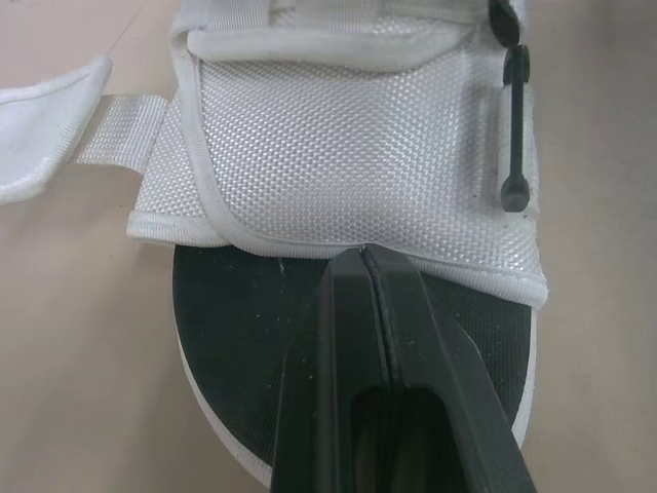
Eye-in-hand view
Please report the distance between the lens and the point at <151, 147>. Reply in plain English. The point at <151, 147> is at a depth of 131 mm.
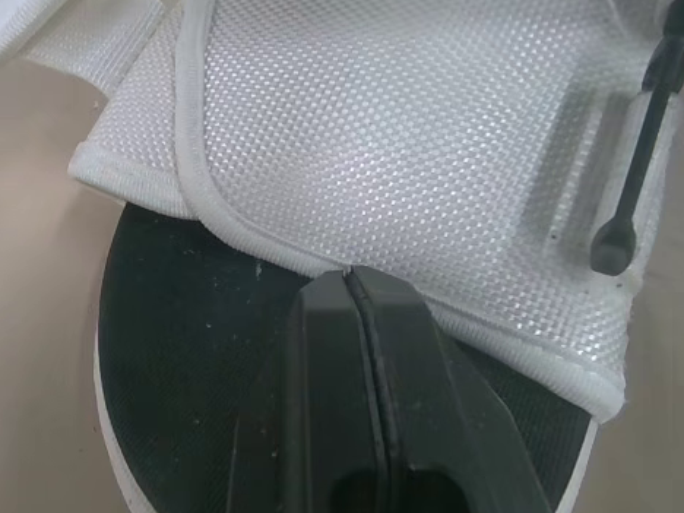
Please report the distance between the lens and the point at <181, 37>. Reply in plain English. The point at <181, 37> is at a depth of 114 mm.
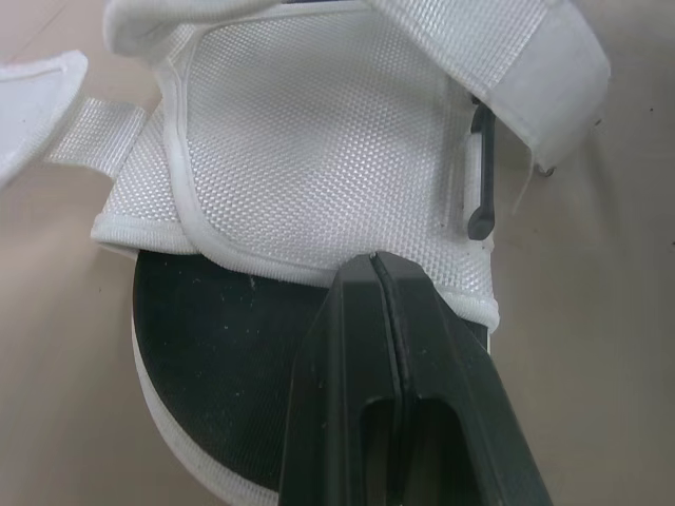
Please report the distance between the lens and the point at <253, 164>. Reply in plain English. The point at <253, 164> is at a depth of 106 mm.
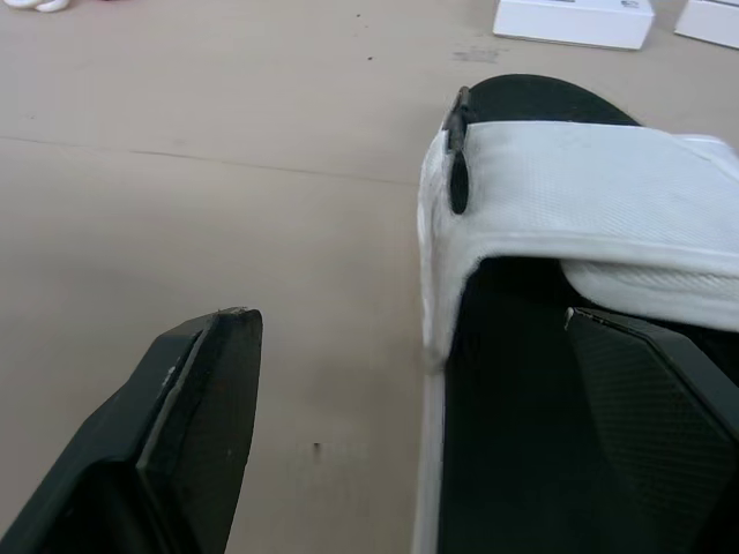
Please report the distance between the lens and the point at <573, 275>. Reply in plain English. The point at <573, 275> is at a depth of 131 mm.
